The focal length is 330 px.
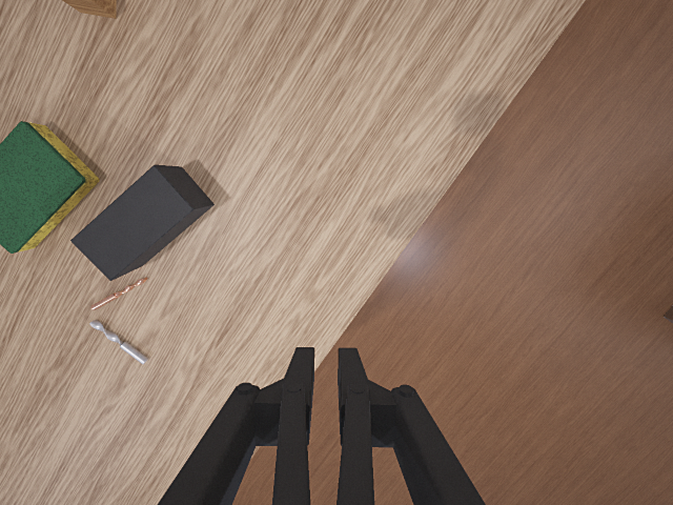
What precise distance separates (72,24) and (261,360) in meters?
0.353

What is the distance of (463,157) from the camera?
315mm

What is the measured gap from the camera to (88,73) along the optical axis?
0.291 m

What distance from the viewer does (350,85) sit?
11.77 inches

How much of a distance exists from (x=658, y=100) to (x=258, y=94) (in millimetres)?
1282

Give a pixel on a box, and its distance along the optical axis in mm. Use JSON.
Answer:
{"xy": [142, 221], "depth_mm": 269}

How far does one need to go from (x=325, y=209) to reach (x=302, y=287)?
83 mm

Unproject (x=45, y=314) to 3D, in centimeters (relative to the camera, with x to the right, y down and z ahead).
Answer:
(-30.1, 6.4, 33.9)

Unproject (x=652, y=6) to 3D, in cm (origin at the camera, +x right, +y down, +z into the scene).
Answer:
(88.7, -68.9, 94.5)

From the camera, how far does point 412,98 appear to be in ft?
0.993

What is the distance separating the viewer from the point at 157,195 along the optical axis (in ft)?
0.869

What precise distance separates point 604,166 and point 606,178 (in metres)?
0.037

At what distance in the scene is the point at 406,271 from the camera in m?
1.097

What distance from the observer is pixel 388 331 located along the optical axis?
3.747 feet

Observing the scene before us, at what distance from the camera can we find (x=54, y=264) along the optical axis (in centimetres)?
32.8

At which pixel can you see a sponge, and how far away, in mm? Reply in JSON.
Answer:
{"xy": [25, 187], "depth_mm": 287}
